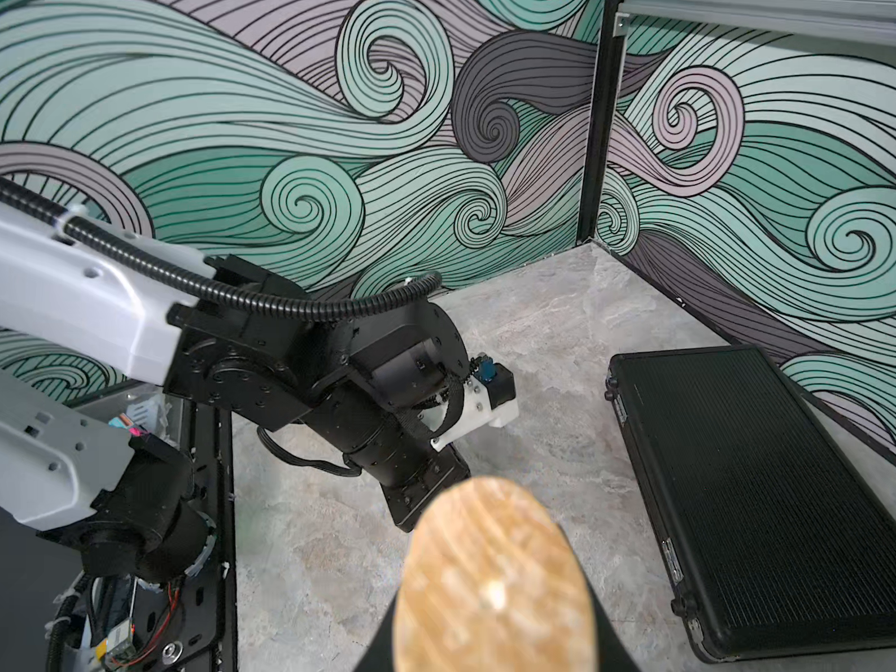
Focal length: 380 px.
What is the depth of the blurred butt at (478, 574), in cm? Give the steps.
Physical size ≈ 3.6 cm
Endpoints: (402, 574), (584, 574)
Size in the image = 584 - 402 = 182 px
Depth = focal length * physical size / size in the image = 380 * 3.6 / 182 = 7.5 cm
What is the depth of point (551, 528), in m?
0.081
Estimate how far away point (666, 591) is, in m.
0.080
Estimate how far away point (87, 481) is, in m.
0.279
